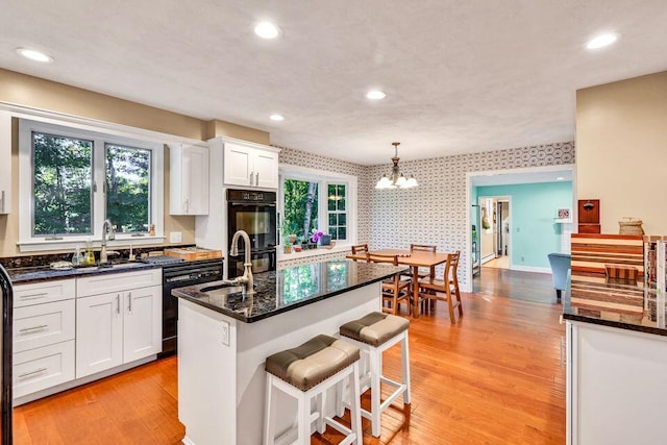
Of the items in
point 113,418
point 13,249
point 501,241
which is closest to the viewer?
point 113,418

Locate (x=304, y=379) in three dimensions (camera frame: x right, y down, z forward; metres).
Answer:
(-0.14, 0.74, 1.51)

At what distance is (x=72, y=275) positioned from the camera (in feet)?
8.29

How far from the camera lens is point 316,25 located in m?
1.92

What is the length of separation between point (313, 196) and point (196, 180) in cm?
274

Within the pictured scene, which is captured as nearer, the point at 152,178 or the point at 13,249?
the point at 13,249

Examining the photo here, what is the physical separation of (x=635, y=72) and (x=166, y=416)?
14.3 feet

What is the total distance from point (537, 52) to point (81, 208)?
13.5 feet

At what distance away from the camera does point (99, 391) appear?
2.55m

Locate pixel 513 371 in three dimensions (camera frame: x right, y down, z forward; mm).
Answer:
(1606, 1331, 2855)

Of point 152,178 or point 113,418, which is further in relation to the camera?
point 152,178

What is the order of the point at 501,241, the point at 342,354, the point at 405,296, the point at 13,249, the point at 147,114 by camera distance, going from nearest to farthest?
the point at 342,354 < the point at 13,249 < the point at 147,114 < the point at 405,296 < the point at 501,241

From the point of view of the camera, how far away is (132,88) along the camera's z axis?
2.84m

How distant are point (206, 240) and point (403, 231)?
403 centimetres

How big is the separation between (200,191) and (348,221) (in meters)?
3.57

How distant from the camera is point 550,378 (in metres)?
2.72

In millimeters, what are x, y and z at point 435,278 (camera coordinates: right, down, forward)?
(1524, 844, 4793)

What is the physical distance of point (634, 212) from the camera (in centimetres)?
257

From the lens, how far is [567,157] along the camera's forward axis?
15.8 ft

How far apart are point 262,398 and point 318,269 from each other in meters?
1.18

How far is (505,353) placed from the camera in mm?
3211

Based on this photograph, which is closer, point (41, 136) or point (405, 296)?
point (41, 136)

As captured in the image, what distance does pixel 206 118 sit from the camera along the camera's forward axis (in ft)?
12.1
